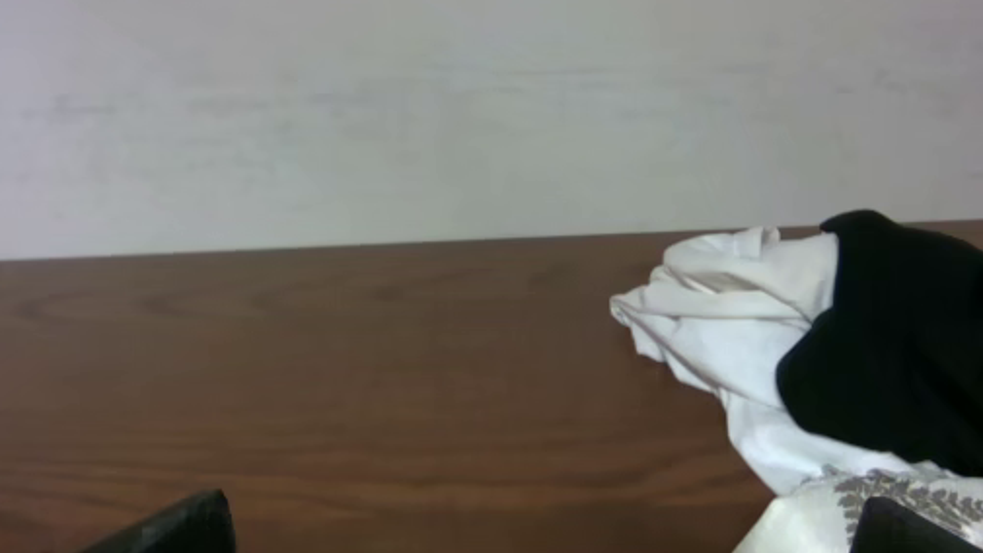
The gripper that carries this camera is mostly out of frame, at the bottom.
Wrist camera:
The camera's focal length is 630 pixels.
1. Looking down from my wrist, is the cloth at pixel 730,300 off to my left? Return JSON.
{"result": false}
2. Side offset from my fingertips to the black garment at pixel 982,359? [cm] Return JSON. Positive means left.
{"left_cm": -22.5}
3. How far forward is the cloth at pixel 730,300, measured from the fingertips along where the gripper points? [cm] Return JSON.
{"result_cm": 28.0}
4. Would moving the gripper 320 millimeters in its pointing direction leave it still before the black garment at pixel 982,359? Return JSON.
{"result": false}
